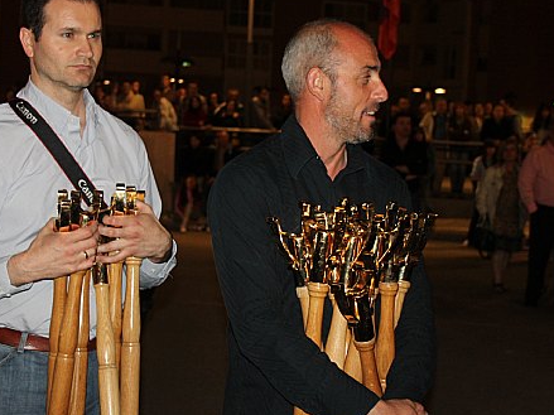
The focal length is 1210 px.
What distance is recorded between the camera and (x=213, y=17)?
6098 centimetres

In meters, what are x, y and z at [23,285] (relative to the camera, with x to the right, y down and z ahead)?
(-0.76, 0.23, 3.64)

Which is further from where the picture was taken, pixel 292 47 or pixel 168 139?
pixel 168 139

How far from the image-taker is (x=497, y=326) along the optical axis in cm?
1254

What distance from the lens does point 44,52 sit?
3912mm

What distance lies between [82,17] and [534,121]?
24.7m

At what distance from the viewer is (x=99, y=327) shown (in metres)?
3.42

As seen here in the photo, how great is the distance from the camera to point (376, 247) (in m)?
3.37

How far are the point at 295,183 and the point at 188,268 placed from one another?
41.1 ft

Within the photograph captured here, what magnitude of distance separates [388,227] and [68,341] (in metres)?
0.96

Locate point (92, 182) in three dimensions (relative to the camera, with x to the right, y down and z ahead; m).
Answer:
(-0.60, -0.08, 3.99)

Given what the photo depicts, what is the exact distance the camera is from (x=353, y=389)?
3.38m

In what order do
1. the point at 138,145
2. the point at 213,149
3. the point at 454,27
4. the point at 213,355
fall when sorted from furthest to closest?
the point at 454,27 > the point at 213,149 > the point at 213,355 > the point at 138,145

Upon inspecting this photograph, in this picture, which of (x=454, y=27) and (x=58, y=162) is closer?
(x=58, y=162)

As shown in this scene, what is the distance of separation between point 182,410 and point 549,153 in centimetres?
690

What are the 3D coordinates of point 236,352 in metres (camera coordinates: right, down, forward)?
(-0.13, 0.46, 3.87)

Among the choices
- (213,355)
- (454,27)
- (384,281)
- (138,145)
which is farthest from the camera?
(454,27)

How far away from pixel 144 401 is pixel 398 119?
9.73m

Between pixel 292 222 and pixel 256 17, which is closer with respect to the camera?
pixel 292 222

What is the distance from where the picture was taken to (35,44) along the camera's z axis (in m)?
3.94

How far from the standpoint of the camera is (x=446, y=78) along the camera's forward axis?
58.6m

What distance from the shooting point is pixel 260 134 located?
81.6ft

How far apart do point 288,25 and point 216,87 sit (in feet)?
15.7
